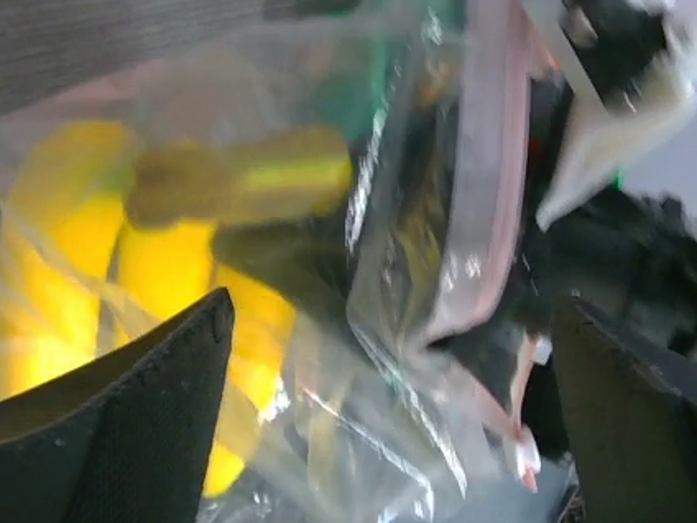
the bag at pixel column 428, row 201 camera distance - 178 mm.
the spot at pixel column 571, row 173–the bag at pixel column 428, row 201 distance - 39 mm.
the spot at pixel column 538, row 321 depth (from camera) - 195 mm.
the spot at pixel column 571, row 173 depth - 164 mm.
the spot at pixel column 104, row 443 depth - 83 mm.
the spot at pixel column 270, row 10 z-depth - 360 mm.
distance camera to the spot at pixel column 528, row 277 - 189 mm.
